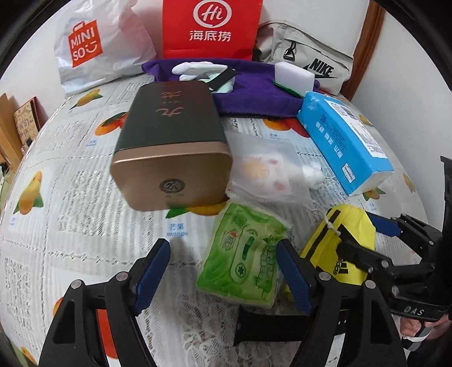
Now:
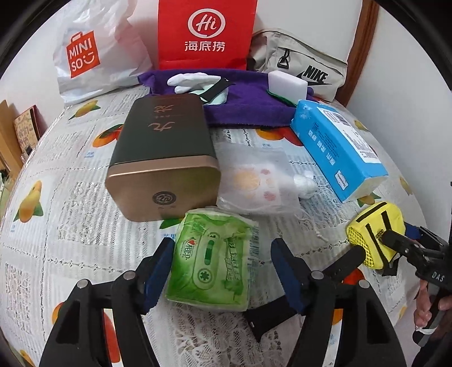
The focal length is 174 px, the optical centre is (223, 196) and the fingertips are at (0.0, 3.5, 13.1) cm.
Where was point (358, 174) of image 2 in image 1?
[365, 167]
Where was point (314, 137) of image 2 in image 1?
[321, 129]
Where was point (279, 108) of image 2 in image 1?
[286, 99]
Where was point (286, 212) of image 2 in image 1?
[295, 202]
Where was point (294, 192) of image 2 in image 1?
[303, 182]
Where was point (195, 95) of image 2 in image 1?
[203, 82]
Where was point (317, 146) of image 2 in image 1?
[325, 138]
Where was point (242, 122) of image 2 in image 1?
[250, 111]
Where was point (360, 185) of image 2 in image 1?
[367, 179]
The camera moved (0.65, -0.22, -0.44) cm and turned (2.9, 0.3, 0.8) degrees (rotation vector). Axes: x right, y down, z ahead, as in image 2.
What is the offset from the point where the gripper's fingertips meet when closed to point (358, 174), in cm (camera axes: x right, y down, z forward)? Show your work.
Match in image 1: (365, 167)
Lens distortion: too large to triangulate
Depth ≈ 14.9 cm
Right of the camera ≈ 15.0 cm
Down from the camera ≈ -2.4 cm
Offset = (right, down, depth) − fingertips = (15.0, -2.4, 14.9) − (0.0, 3.5, 13.1) = (15.0, -5.9, 1.8) cm
Between the fingers? no
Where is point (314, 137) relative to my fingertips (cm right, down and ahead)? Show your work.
Match in image 1: (321, 129)
Lens distortion: too large to triangulate
Depth ≈ 20.9 cm
Right of the camera ≈ 12.7 cm
Down from the camera ≈ -8.2 cm
Offset = (right, down, depth) − fingertips = (12.7, -8.2, 20.9) − (0.0, 3.5, 13.1) = (12.7, -11.7, 7.8) cm
Between the fingers? no
